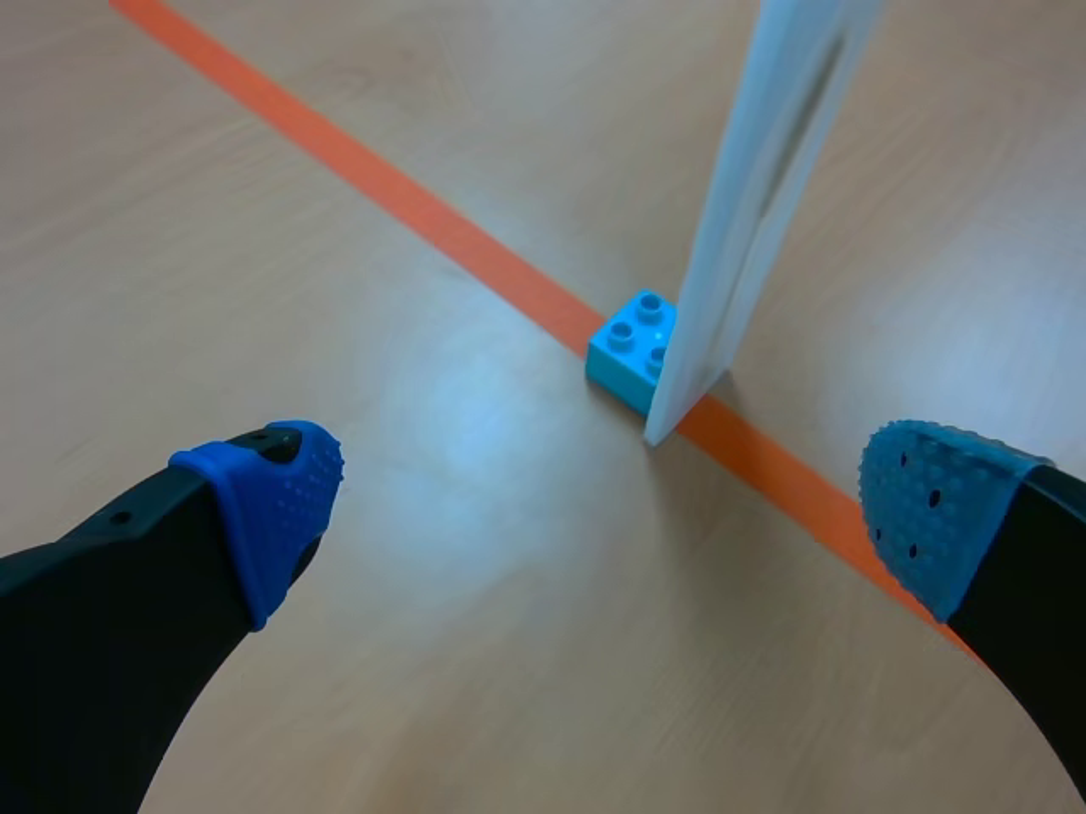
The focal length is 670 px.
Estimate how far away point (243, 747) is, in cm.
17.1
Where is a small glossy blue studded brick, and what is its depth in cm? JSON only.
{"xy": [632, 348], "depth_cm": 21.4}
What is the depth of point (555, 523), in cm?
20.2
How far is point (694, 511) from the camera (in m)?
0.20
